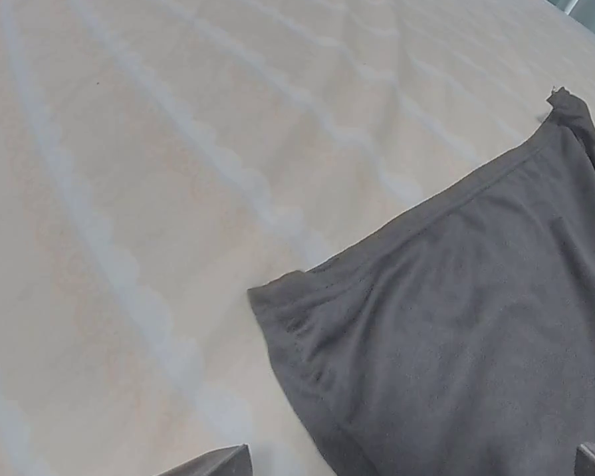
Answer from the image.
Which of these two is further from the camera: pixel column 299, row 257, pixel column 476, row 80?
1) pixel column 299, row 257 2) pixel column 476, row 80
2
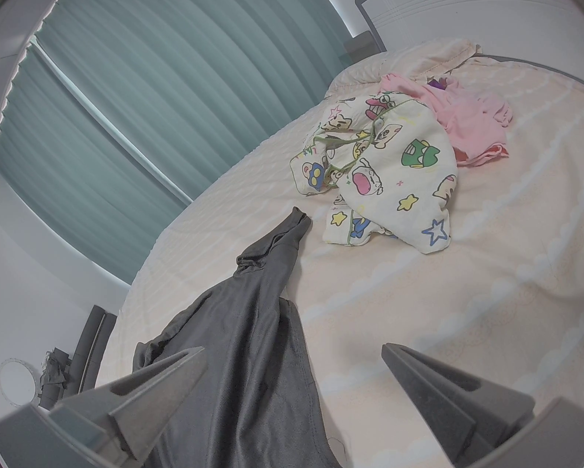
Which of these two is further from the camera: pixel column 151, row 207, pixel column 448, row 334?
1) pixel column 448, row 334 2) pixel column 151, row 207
2
